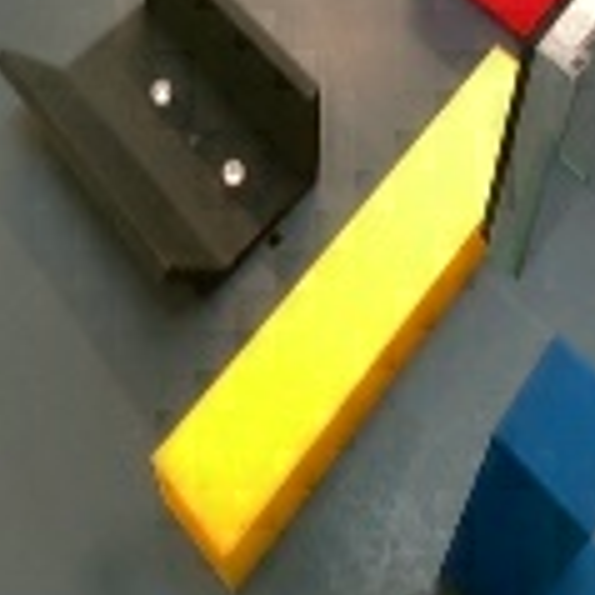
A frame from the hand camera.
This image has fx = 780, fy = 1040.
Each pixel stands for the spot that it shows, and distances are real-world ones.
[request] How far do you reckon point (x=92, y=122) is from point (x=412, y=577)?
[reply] Looks like 202mm.
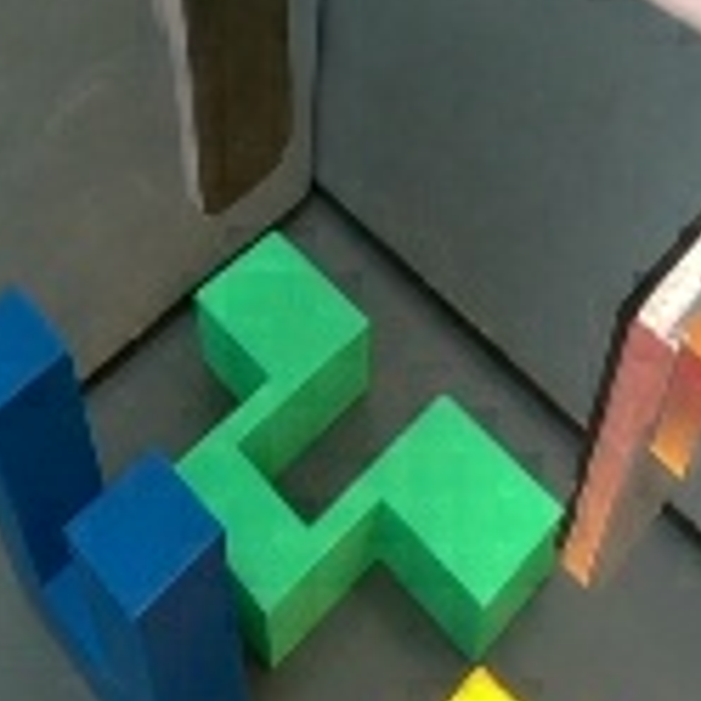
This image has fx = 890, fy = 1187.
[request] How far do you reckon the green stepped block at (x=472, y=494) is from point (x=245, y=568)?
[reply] Looks like 84mm.
